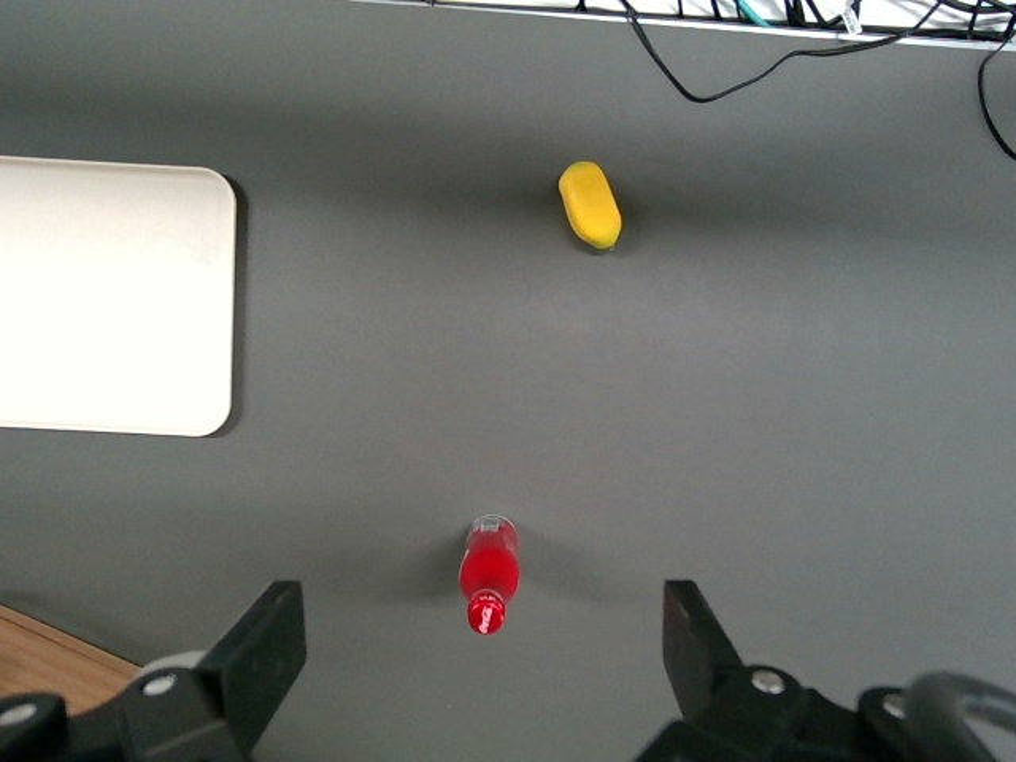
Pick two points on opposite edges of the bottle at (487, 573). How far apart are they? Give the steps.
Physical size ≈ 5.0 cm
Edge pixels: (460, 568), (517, 580)
Size in pixels = √((517 - 460)² + (580 - 568)²) = 58 px
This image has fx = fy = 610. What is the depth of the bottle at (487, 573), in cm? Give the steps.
Distance = focal length × physical size / size in pixels = 610 × 5.0 / 58 = 52.6 cm
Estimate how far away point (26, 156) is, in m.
0.602
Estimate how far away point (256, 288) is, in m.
0.616
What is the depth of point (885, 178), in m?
0.627
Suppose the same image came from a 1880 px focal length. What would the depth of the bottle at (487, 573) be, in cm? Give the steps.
Distance = focal length × physical size / size in pixels = 1880 × 5.0 / 58 = 162.1 cm
